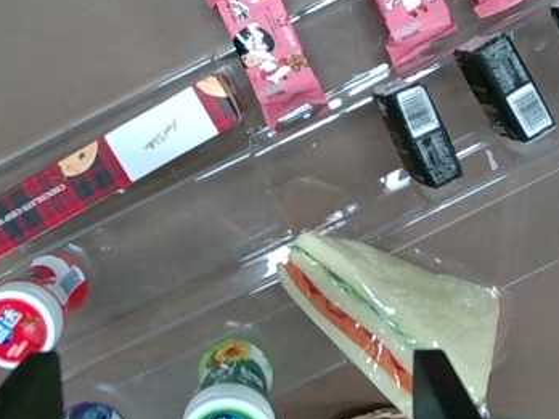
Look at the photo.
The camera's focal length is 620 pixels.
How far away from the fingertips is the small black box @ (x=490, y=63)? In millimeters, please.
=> Approximately 311 mm.
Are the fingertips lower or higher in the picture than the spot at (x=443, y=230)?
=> Lower.
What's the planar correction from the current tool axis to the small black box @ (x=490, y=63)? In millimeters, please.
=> Right 146 mm / up 74 mm.
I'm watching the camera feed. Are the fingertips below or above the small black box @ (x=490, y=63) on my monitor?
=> Below.
